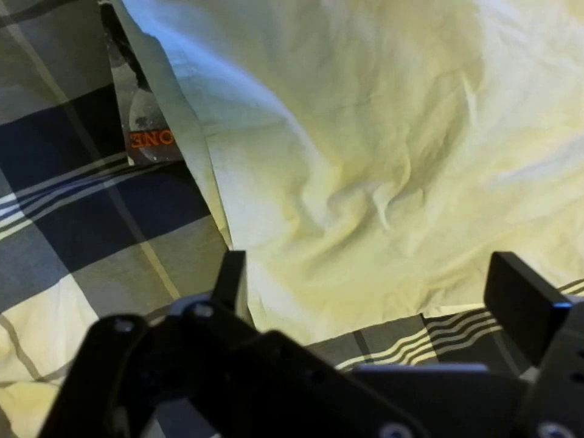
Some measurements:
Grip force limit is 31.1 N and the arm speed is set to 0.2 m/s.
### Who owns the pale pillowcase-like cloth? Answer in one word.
Unknown

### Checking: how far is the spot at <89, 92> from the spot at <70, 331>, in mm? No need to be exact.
roughly 229 millimetres

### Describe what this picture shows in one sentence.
A black gripper is held over a wrinkled pale cloth lying on plaid fabric, with a dark item with orange lettering partly tucked under the cloth.

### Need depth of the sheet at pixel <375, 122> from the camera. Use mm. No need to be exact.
roughly 386 millimetres

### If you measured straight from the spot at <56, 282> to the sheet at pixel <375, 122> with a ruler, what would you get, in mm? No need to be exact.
roughly 329 millimetres

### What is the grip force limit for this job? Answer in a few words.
31.1 N

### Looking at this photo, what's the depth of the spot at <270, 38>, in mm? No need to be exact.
roughly 378 millimetres

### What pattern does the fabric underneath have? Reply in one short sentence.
It has a plaid pattern with dark blue, grey and white areas and thin stripes.

